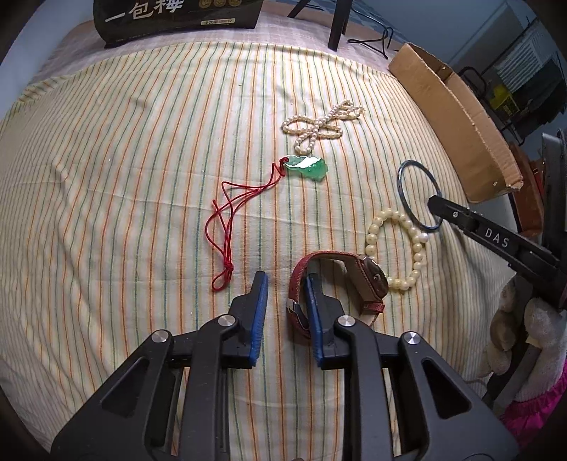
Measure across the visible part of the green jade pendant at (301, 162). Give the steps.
True size ~ 3.0 cm
Opposite edges: (287, 157), (326, 172)
Size in the image = sqrt((326 - 287)**2 + (172 - 157)**2) = 42 px
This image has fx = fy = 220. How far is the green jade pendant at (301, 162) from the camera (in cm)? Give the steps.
Depth = focal length * true size / size in the image = 220 * 3.0 / 42 = 15.7 cm
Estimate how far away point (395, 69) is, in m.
0.247
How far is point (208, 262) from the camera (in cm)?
11.7
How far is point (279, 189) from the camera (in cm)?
14.1
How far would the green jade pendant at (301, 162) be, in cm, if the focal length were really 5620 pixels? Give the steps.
Depth = focal length * true size / size in the image = 5620 * 3.0 / 42 = 401.4 cm
